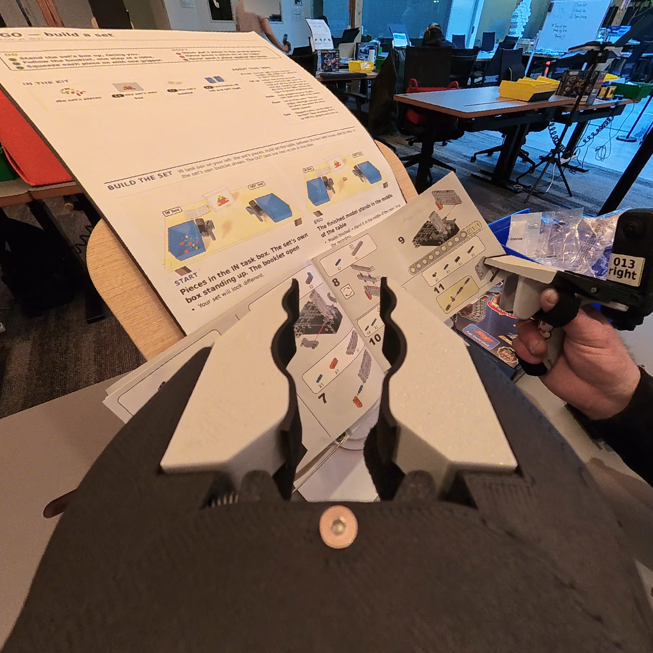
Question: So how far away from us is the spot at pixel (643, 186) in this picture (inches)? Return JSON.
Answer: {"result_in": 112.8}

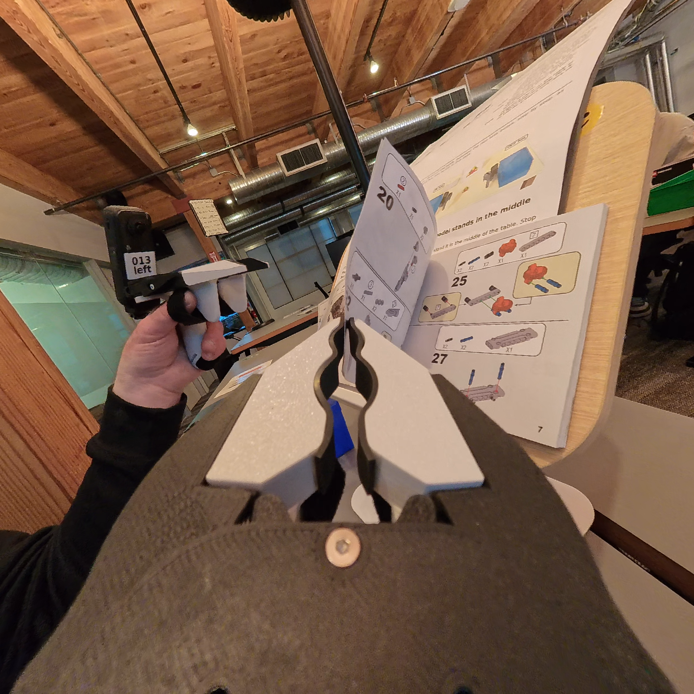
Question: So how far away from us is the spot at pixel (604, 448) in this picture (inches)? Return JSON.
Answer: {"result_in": 12.3}

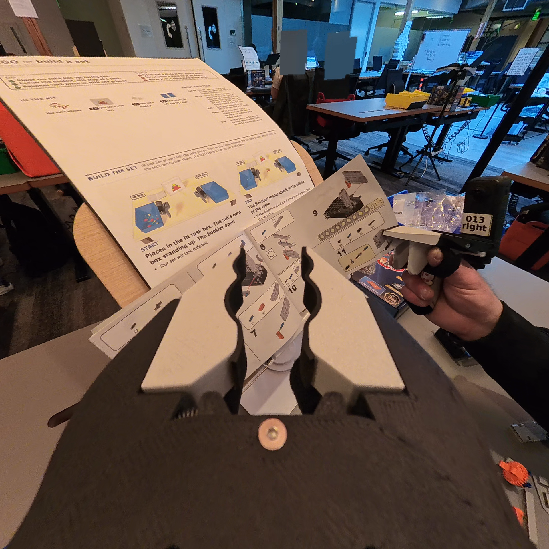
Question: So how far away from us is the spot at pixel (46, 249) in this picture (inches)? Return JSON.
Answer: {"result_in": 60.9}

